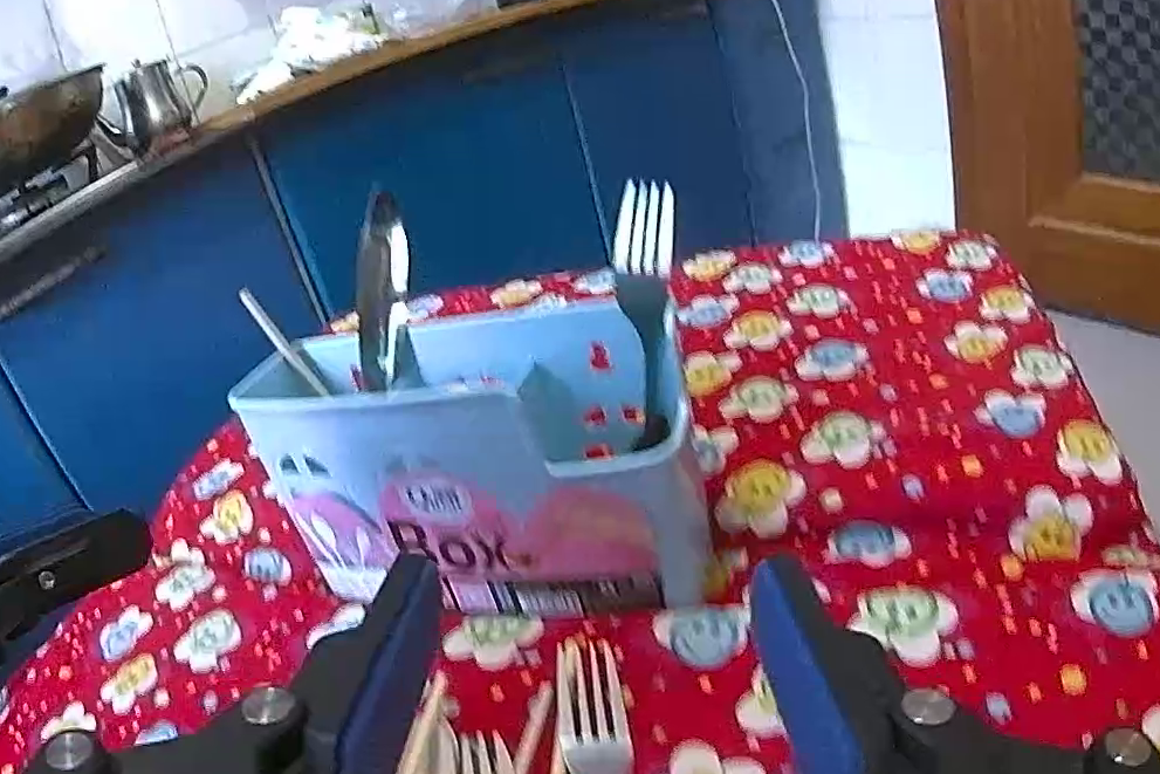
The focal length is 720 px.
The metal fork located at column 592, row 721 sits 23.4 centimeters from the camera.
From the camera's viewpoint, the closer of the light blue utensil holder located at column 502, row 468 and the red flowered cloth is the light blue utensil holder.
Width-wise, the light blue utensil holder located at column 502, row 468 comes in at 12.8 centimeters.
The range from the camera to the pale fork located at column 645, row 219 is 26.6 centimeters.
